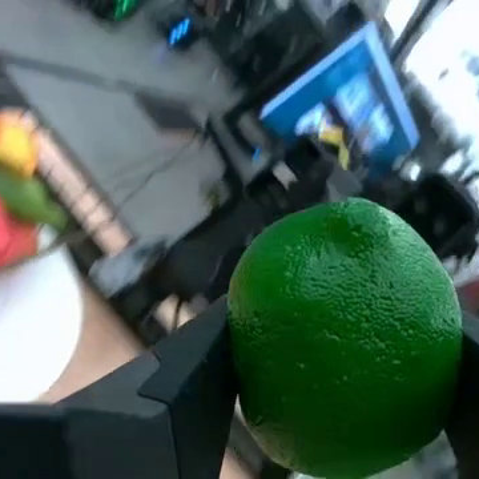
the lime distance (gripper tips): 0.032 m
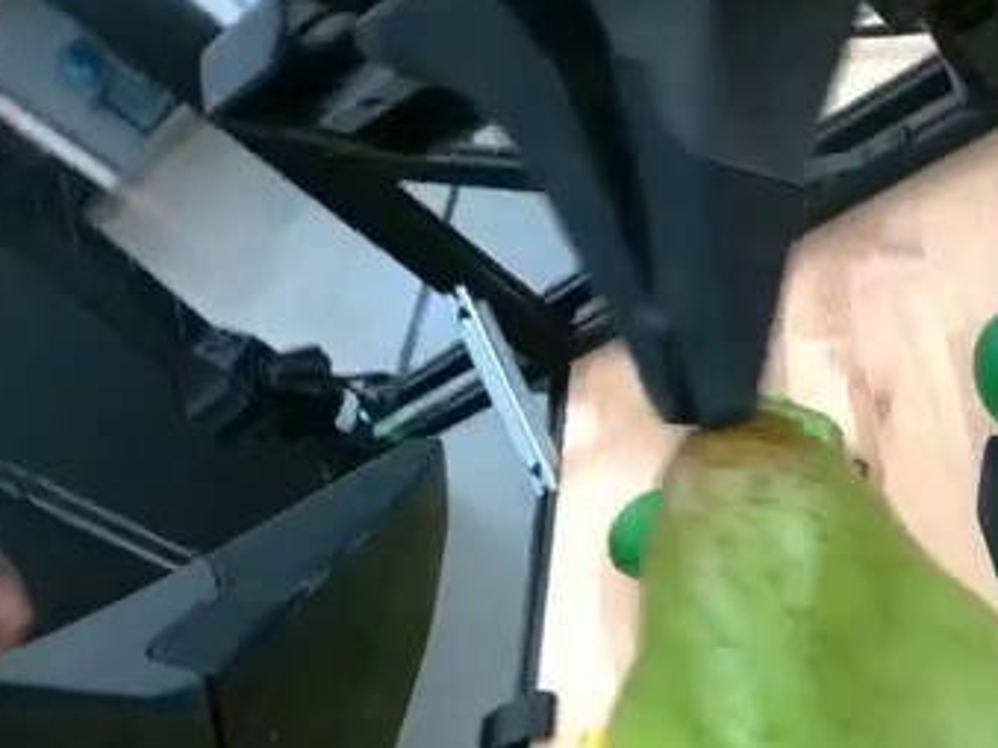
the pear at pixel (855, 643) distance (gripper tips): 0.034 m
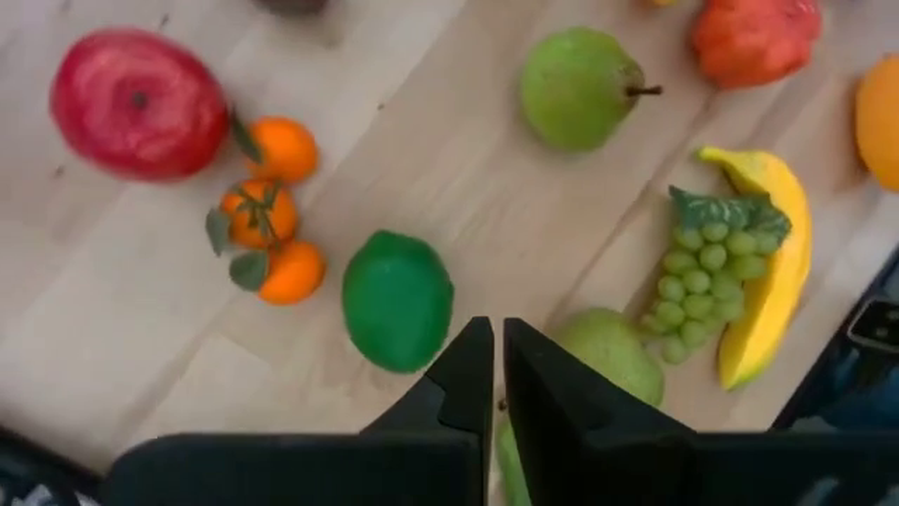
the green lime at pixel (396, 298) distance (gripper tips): 0.155 m
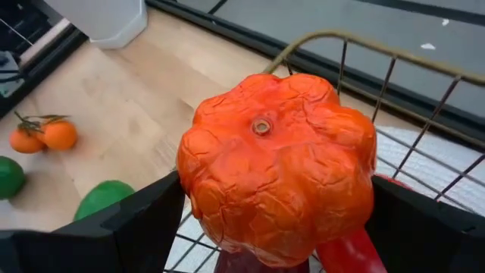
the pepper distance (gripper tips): 0.030 m
